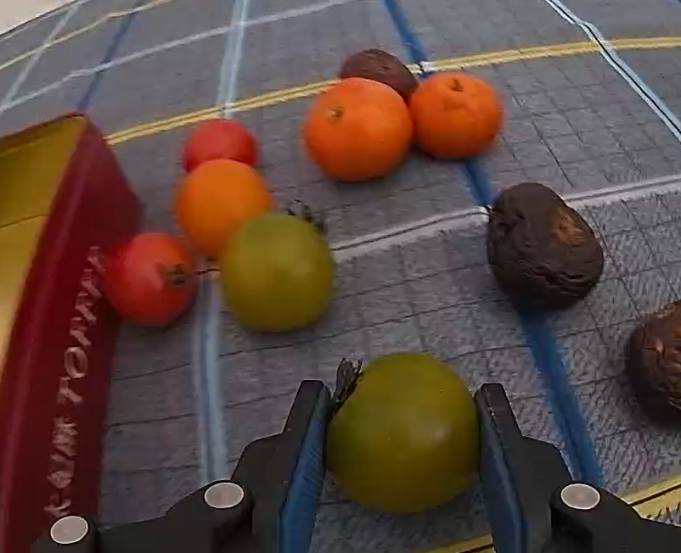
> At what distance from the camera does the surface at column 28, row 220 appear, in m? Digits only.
0.232
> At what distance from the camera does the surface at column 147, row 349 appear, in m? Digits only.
0.173
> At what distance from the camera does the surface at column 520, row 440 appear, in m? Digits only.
0.088
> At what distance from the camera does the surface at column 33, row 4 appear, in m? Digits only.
0.967
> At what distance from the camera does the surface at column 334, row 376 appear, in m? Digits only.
0.154
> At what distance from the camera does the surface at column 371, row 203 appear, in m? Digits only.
0.196
